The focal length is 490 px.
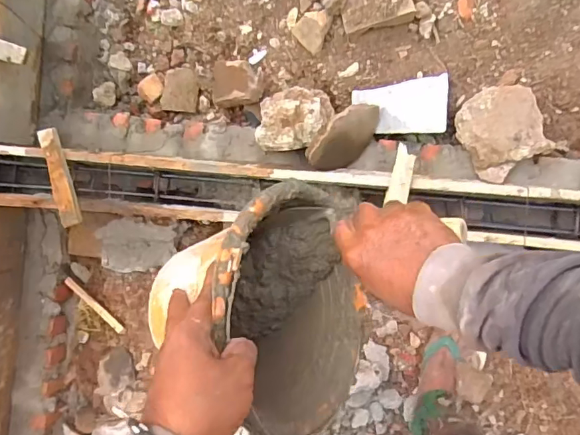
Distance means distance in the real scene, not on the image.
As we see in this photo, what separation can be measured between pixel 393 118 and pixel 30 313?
94.9cm

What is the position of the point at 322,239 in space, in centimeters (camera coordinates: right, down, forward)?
(4.0, 2.7, 59.5)

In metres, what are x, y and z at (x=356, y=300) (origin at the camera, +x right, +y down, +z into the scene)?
(0.081, 0.101, 0.593)

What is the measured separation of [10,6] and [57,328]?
73.0cm

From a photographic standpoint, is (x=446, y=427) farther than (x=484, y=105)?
No

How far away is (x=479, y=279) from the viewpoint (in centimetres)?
37.3

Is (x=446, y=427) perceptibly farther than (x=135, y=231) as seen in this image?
No

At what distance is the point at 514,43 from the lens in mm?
998

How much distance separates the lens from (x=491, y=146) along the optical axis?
3.302ft

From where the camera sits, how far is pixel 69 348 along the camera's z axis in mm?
1220

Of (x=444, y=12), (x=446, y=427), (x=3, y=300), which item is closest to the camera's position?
(x=446, y=427)

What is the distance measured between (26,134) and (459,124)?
93.6 cm

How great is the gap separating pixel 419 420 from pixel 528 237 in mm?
411

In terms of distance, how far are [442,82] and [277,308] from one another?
25.67 inches

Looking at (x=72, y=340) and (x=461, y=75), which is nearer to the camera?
(x=461, y=75)

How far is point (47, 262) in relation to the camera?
1.16 metres

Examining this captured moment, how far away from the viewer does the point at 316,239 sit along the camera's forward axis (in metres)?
0.59

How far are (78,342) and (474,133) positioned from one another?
1049 mm

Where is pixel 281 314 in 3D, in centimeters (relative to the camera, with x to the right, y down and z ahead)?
(-1.1, 12.4, 62.2)

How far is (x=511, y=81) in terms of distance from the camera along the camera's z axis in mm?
1032

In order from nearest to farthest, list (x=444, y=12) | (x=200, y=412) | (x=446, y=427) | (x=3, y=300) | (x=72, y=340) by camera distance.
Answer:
(x=200, y=412) → (x=446, y=427) → (x=444, y=12) → (x=3, y=300) → (x=72, y=340)

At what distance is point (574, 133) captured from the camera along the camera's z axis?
1.08 meters

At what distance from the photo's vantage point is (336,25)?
1048 millimetres
